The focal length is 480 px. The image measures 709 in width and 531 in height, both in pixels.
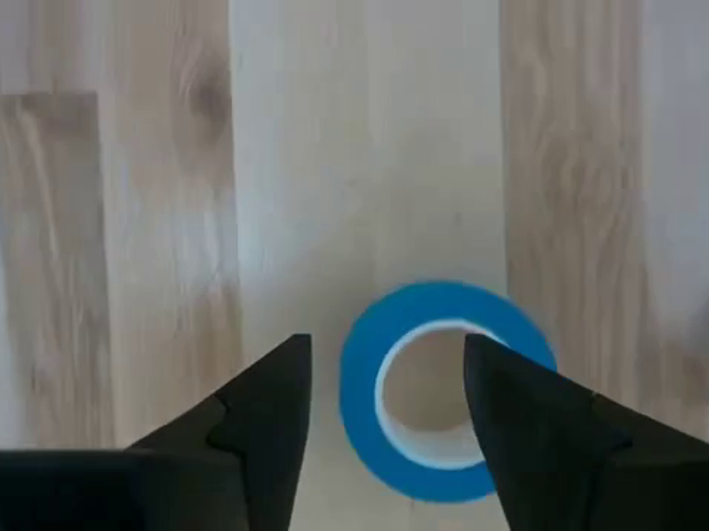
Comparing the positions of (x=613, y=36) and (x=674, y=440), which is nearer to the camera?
(x=674, y=440)

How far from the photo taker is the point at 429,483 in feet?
0.438

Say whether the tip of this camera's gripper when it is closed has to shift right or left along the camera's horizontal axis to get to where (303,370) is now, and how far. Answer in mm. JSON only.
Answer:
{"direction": "left", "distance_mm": 18}

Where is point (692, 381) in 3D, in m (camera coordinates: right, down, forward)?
(0.113, 0.039, 0.160)

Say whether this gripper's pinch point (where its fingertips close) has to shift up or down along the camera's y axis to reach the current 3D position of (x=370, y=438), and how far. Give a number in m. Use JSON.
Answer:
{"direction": "down", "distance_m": 0.029}

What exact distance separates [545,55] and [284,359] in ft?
0.438

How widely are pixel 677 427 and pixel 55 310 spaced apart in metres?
0.211

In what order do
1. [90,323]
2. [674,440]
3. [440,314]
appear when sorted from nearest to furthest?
[674,440] < [440,314] < [90,323]

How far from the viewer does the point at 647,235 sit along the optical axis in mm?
159

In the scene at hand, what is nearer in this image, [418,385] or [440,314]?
[440,314]

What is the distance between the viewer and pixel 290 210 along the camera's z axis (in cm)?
15.6

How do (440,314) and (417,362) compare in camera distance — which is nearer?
(440,314)

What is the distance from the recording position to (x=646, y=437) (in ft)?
0.204

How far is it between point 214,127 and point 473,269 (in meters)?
0.096

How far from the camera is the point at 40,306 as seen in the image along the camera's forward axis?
0.154 meters

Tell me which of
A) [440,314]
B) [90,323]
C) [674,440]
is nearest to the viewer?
[674,440]

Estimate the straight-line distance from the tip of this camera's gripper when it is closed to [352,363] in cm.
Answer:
2.9

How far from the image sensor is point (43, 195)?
0.503ft

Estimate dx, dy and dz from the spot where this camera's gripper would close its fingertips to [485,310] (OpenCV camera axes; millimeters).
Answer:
(28, -7, 25)

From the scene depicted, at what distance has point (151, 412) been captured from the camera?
15.6 centimetres

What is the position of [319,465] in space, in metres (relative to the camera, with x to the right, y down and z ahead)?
(-0.012, 0.066, 0.158)

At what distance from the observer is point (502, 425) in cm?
8.6

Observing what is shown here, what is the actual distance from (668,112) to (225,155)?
0.481 ft

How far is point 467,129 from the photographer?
15.7 cm

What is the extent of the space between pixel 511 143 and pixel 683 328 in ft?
0.277

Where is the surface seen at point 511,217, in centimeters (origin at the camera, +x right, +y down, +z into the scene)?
(5.1, -1.6, 15.8)
